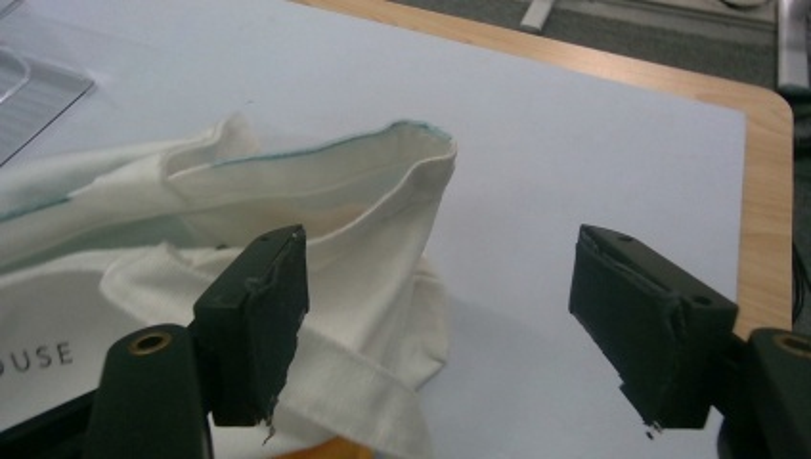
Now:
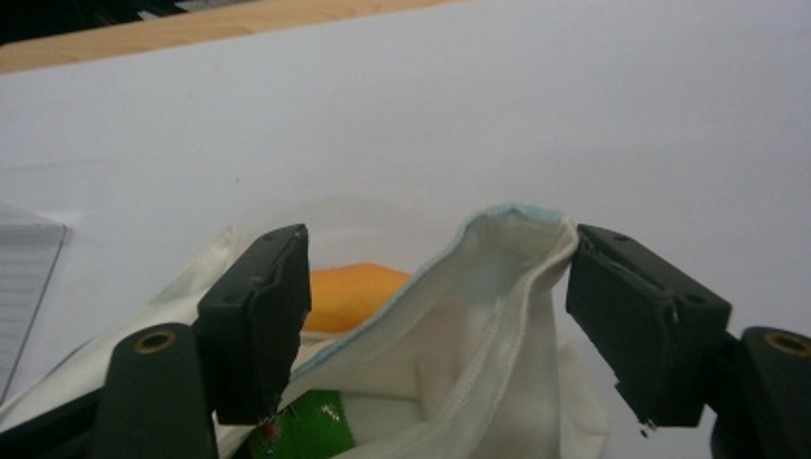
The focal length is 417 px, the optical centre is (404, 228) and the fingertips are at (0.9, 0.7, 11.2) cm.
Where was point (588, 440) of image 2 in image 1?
[427, 362]
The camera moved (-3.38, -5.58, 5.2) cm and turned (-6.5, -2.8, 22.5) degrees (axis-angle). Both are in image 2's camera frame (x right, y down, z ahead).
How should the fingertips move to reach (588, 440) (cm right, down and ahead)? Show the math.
In image 1: (427, 362)
Lens distortion: small
Corrected for the turn = (427, 362) rotated by (6.5, 2.8, -22.5) degrees = (486, 291)
Parallax in y = 291 - 440 = -149 px
Pixels from centre = 291 - 228 = 63 px
Depth = (focal length * move down - pixels from centre * move ahead) / parallax = (417 * (-5.58) - 63 * 5.2) / (-149) = (-2326.86 - 327.6) / (-149) = -2654.46 / (-149) = 17.8 cm
Right of the camera = (x - centre x) * depth / focal length = (588 - 404) * 17.8 / 417 = 7.9 cm
Down from the camera = (y - centre y) * depth / focal length = (440 - 228) * 17.8 / 417 = 9.0 cm
Offset = (right, down, depth) - fingertips = (7.9, 9.0, 17.8) - (0.9, 0.7, 11.2) = (7.0, 8.3, 6.6) cm
Would the fingertips close on that exact spot? no
